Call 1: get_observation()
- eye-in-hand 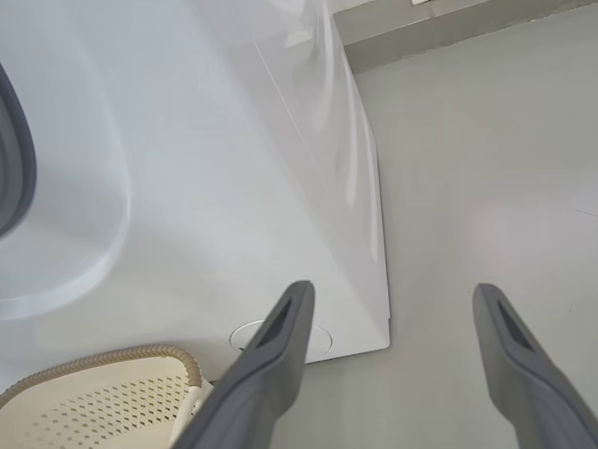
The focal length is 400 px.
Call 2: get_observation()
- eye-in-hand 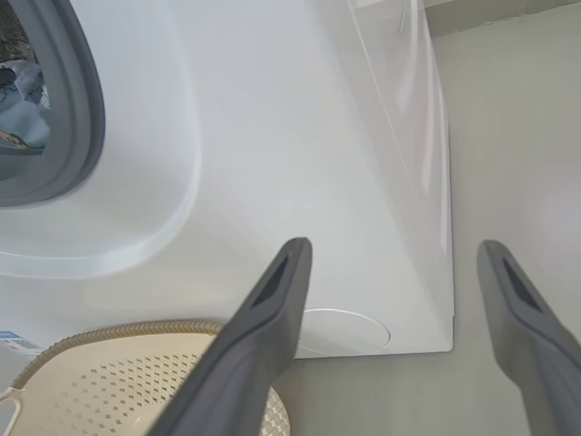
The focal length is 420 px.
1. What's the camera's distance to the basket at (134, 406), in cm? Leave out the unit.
53.8
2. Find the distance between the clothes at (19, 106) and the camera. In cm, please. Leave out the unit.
37.5
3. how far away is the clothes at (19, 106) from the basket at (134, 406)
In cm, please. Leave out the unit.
34.8
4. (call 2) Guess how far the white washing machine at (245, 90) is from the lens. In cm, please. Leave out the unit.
21.5
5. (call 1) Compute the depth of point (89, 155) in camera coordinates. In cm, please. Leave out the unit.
28.8
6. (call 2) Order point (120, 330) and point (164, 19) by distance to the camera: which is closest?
point (164, 19)
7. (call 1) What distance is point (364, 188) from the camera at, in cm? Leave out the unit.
47.8
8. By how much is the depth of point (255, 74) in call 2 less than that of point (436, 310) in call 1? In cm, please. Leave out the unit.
22.9
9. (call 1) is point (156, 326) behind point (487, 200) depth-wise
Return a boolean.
false
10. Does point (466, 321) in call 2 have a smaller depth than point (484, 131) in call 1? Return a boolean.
true
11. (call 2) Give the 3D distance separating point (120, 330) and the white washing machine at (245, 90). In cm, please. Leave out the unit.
32.0
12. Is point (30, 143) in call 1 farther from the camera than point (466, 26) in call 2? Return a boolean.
false
